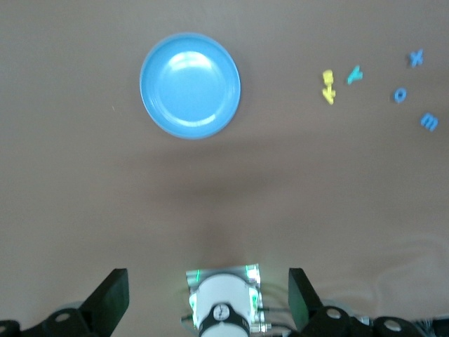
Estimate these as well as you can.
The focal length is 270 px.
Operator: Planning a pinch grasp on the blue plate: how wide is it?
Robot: The real-world width of the blue plate is close to 19.8 cm.
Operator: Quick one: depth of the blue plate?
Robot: The blue plate sits 54.5 cm from the camera.
